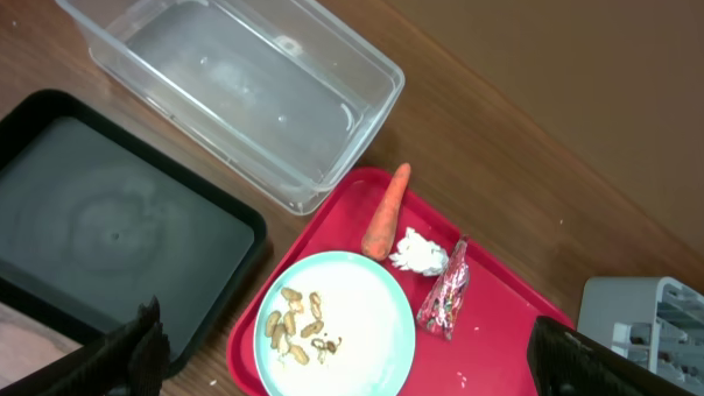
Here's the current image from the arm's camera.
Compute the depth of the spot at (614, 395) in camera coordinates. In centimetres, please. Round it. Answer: 7 centimetres
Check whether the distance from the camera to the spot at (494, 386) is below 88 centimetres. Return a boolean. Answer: True
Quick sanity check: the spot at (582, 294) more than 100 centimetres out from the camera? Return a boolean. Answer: False
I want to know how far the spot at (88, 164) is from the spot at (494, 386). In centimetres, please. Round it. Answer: 55 centimetres
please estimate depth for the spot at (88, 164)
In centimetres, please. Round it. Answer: 40 centimetres
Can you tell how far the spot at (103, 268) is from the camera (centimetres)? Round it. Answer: 38 centimetres
